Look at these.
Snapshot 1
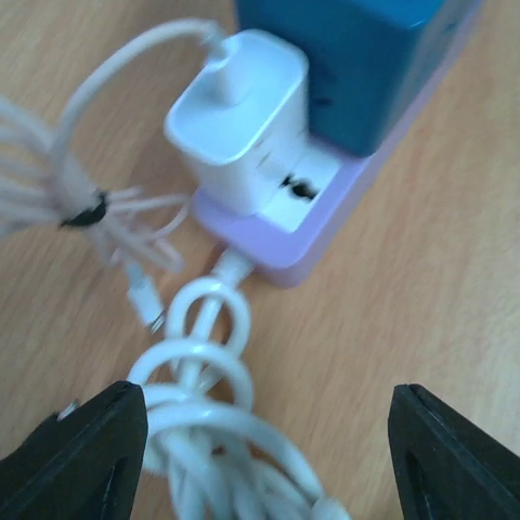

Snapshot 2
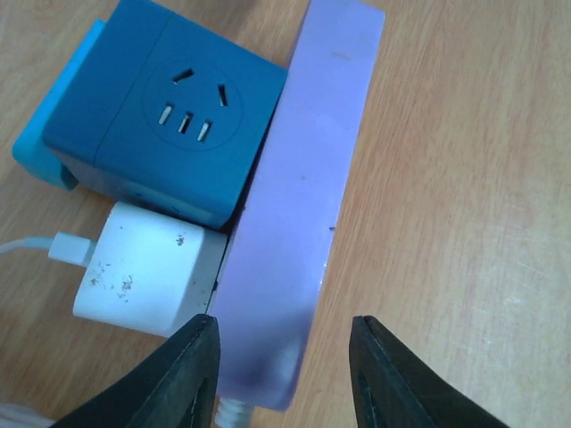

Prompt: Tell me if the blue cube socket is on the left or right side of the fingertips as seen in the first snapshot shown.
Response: right

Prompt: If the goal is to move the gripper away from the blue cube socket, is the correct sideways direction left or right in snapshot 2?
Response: right

